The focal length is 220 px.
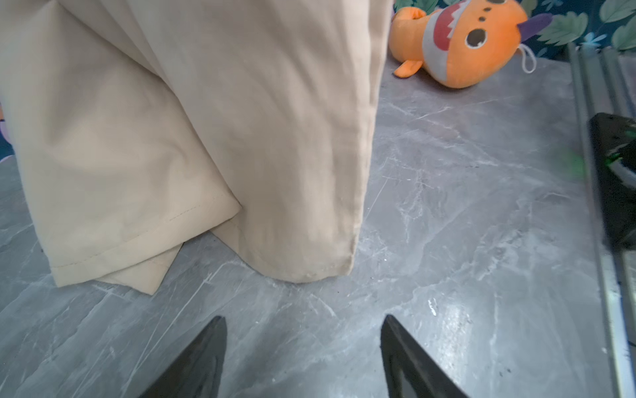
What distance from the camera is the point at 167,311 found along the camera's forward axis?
0.675 ft

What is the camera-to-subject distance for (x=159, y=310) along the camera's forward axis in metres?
0.207

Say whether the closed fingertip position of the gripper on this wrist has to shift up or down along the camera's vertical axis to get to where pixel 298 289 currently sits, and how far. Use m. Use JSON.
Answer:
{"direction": "down", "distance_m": 0.027}

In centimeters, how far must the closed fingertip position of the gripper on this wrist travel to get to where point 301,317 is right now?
11.3

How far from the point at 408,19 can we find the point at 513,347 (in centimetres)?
46.3

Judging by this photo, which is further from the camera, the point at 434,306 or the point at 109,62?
the point at 434,306

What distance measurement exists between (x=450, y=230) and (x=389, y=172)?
91 millimetres

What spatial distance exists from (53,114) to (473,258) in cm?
36.3

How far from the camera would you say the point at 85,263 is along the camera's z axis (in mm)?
182

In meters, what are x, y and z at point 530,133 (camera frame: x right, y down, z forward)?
(0.307, -0.087, 0.302)

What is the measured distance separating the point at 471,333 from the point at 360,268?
0.100 metres

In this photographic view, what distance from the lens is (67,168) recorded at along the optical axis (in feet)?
0.535

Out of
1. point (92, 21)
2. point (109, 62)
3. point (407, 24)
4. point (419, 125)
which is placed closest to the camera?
point (92, 21)

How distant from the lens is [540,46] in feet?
1.441

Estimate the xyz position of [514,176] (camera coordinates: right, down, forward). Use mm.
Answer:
(251, -28, 266)

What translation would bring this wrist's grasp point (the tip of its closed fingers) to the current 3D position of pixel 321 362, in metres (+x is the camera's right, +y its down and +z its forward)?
(0.014, 0.070, 0.085)

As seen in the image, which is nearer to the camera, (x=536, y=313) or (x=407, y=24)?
(x=536, y=313)

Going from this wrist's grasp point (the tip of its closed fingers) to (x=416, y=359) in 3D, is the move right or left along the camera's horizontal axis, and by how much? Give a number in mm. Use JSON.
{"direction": "right", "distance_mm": 36}

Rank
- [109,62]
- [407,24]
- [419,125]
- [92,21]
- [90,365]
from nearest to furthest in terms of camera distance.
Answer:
[92,21] → [109,62] → [90,365] → [419,125] → [407,24]

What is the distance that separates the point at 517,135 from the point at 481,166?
0.086 m

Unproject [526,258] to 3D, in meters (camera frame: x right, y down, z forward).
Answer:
(0.215, 0.052, 0.215)

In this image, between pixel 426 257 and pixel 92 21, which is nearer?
pixel 92 21

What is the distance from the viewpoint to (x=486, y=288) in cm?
20.2

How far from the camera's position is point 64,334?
200mm

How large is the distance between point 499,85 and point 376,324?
0.412 meters

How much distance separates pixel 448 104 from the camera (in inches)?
13.47

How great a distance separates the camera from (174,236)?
0.191 m
